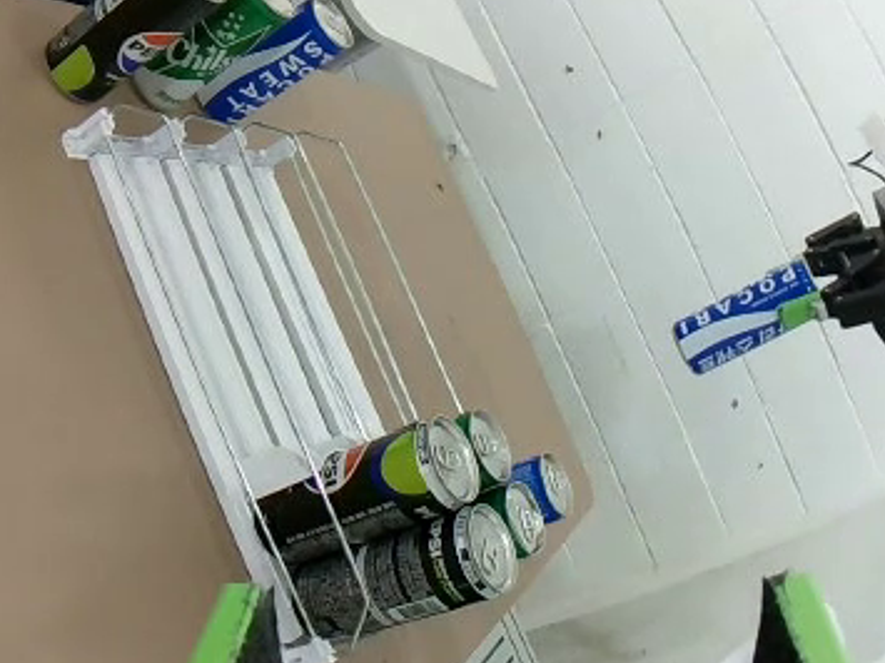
<question>The dark-labelled can at (412, 477) wider than 3.7 centimetres? Reply YES or NO.</question>
<answer>YES</answer>
<question>In image coordinates, is the blue-and-white can at (754, 315) located right or left of the dark-labelled can at (412, 477)?</question>
<answer>Right</answer>
<question>To get the rack at (213, 203) over to the dark-labelled can at (412, 477), would it have to go right or left in the image?</question>
<answer>Right</answer>
<question>Moving the dark-labelled can at (412, 477) toward the blue-and-white can at (754, 315): up or down, as seen in the picture?</question>
<answer>Up</answer>
